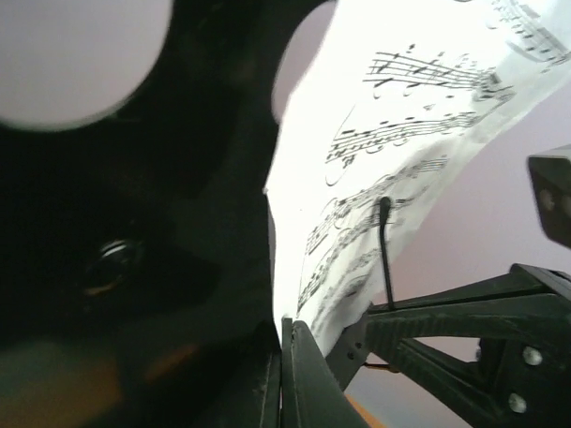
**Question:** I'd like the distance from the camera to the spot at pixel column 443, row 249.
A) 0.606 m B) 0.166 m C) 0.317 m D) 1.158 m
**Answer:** A

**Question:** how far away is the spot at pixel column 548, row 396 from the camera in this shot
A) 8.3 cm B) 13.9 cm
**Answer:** B

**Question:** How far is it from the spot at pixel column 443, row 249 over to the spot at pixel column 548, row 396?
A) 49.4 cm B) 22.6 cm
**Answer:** A

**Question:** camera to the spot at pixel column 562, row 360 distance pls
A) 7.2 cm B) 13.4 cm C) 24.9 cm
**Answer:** B

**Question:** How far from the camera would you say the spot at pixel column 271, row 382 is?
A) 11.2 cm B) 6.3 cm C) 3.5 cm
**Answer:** B

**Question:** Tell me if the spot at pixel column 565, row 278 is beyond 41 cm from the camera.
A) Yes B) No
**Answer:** B

